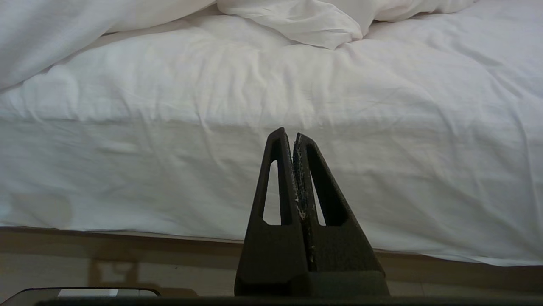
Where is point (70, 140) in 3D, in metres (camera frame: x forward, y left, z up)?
(0.365, 0.273, 0.018)

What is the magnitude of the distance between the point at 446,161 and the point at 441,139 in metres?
0.028

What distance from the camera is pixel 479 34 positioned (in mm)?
406

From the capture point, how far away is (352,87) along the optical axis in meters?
0.318

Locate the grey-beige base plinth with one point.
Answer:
[127, 242]

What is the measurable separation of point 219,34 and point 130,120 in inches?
7.55

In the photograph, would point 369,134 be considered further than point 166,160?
No

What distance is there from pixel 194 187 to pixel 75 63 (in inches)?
8.85

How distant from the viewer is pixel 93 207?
1.425 feet

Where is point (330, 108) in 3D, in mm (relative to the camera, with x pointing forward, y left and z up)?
(313, -64, 51)

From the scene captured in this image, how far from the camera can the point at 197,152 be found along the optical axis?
0.348 metres

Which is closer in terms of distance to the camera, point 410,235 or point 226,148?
point 226,148

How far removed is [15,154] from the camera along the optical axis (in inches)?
15.23

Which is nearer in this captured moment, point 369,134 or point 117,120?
point 369,134

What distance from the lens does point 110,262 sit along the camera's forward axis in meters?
0.721

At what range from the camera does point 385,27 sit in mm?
437

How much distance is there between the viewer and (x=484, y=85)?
12.48 inches

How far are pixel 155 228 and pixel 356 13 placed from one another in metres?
0.443
